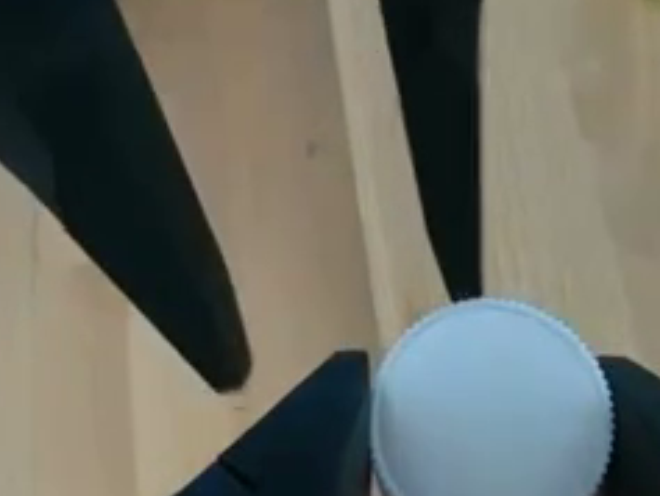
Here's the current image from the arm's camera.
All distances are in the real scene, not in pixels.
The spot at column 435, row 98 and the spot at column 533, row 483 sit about 0.053 meters from each other.
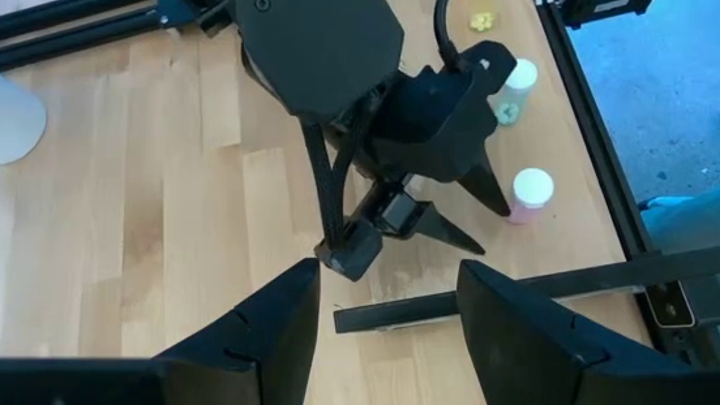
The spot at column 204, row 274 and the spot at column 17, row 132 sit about 0.297 meters from each other.
